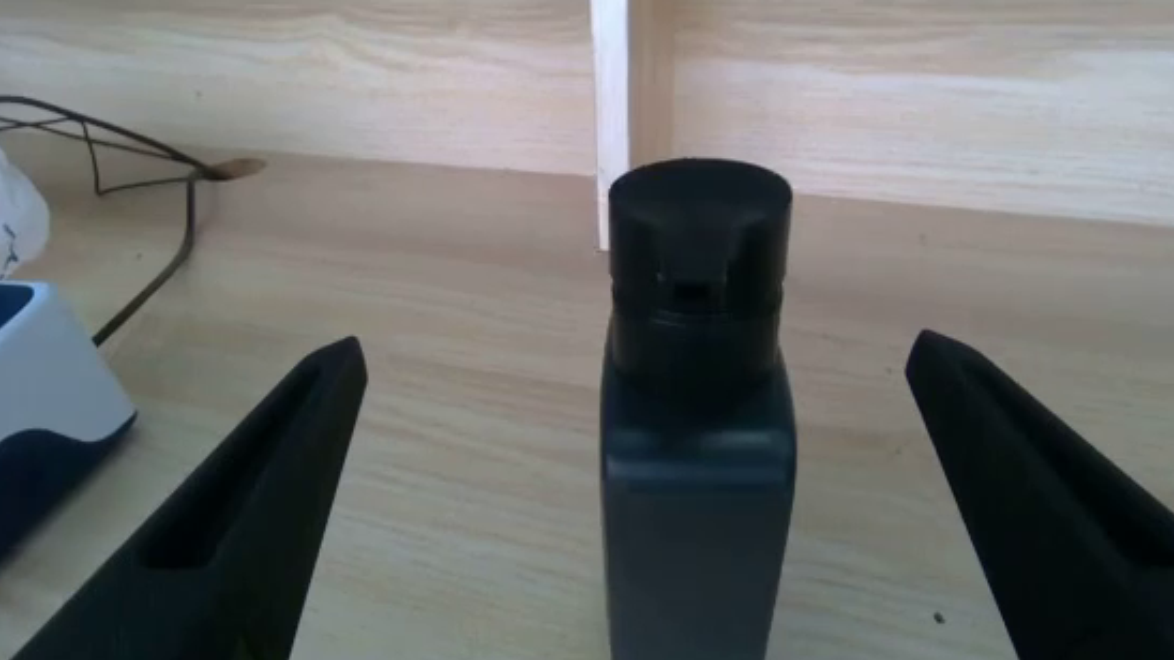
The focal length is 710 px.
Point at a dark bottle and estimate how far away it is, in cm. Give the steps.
Position in the image: (701, 438)
Edges: (603, 448), (795, 448)
Size in pixels = 795 - 603 = 192 px
True size ≈ 3.3 cm
Distance = focal length * true size / size in pixels = 710 * 3.3 / 192 = 12.2 cm
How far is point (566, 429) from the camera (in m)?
0.266
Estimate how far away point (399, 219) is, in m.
0.436
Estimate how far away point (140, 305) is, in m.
0.364
